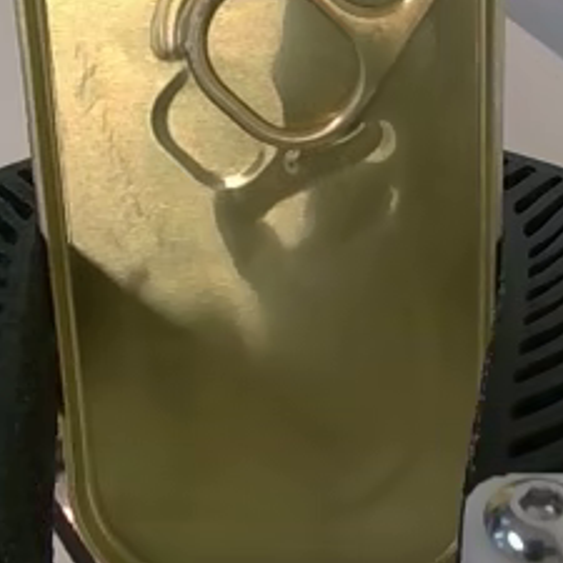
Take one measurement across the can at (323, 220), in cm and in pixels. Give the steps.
True size ≈ 4.8 cm
Edges: (43, 220), (496, 220)
Size in pixels = 496 - 43 = 453 px
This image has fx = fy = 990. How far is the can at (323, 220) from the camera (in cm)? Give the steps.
Distance from the camera = focal length · true size / size in pixels = 990 · 4.8 / 453 = 10.5 cm
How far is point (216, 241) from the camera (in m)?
0.104
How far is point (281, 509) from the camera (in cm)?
10.9
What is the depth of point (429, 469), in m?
0.108
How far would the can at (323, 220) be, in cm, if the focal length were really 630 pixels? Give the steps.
Distance from the camera = focal length · true size / size in pixels = 630 · 4.8 / 453 = 6.7 cm
